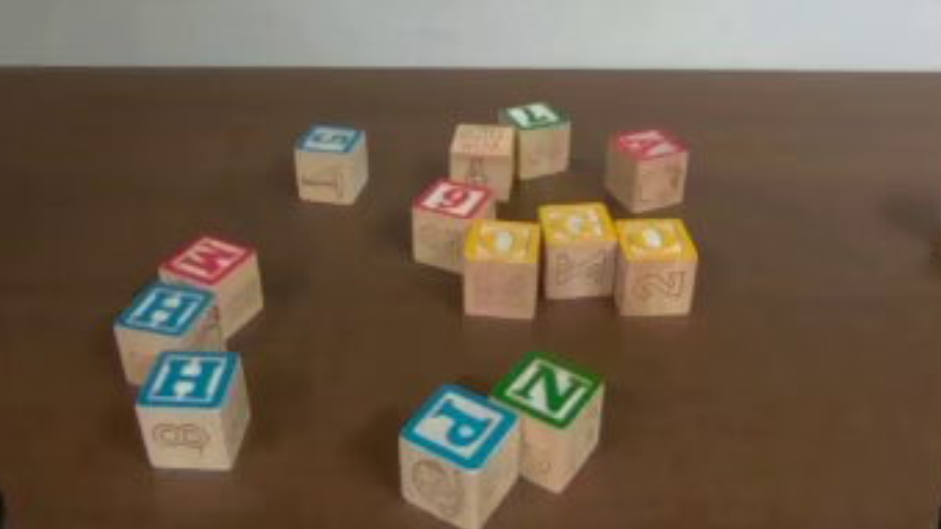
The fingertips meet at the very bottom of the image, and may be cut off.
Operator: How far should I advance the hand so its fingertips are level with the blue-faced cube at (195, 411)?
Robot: About 16.8 centimetres.
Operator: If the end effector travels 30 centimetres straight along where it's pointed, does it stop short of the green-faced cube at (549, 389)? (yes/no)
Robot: No.
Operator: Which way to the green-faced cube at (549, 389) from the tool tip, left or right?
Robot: Right for the green-faced cube at (549, 389).
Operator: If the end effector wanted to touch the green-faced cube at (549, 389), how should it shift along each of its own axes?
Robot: The gripper should go 3.6 centimetres right, 12.6 centimetres down and 17.6 centimetres forward.
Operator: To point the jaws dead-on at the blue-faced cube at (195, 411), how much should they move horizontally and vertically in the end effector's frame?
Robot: The sideways and vertical offset from the gripper's axis to the blue-faced cube at (195, 411) is 8.4 centimetres left and 12.9 centimetres down.
